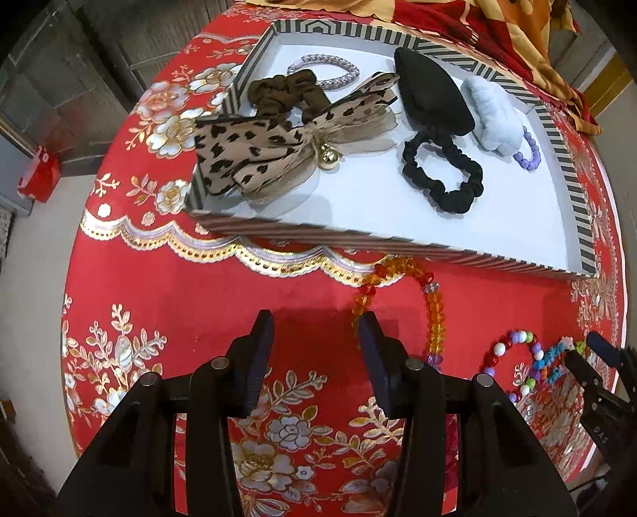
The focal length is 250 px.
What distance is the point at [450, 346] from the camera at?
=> Somewhere near 5.3 inches.
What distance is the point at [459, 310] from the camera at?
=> Somewhere near 5.5 inches.
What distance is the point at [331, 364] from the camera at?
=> Somewhere near 5.2 inches.
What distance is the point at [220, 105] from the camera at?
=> Somewhere near 4.9 inches.
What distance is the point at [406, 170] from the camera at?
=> Somewhere near 5.9 inches.
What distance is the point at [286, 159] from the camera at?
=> Somewhere near 5.2 inches.
